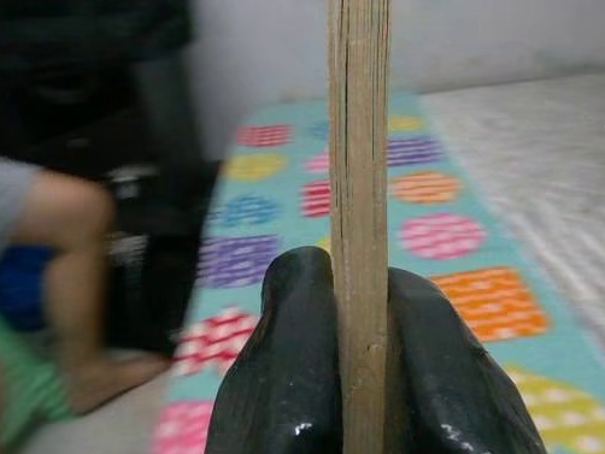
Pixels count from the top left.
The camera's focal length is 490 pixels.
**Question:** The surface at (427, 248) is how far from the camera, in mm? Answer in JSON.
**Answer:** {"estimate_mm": 718}

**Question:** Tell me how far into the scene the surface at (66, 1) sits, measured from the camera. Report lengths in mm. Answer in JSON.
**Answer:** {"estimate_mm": 904}

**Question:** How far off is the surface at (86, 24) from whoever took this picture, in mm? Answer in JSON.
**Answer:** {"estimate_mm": 919}

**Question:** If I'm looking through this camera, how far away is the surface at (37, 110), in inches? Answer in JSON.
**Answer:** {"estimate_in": 39}

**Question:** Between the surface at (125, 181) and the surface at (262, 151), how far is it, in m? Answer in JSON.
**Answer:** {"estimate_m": 0.31}

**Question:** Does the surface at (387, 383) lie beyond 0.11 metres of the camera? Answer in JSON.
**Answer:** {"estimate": false}

